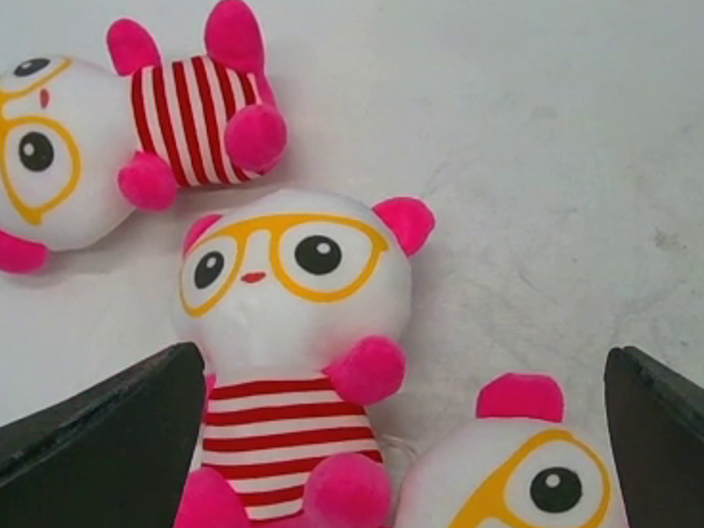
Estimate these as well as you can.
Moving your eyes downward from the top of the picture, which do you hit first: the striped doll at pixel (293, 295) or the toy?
the toy

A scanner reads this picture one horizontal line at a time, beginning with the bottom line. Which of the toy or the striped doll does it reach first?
the striped doll

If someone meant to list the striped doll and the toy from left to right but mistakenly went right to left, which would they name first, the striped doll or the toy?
the striped doll

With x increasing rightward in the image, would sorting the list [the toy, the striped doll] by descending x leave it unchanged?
no

